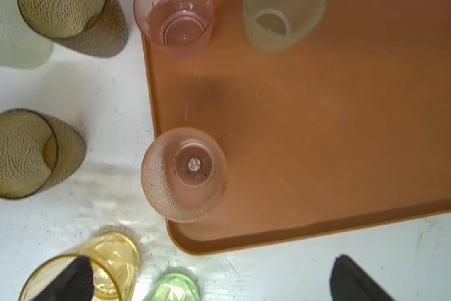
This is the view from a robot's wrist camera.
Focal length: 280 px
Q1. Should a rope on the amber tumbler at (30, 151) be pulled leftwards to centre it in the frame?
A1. no

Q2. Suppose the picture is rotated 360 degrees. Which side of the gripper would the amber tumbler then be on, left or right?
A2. left

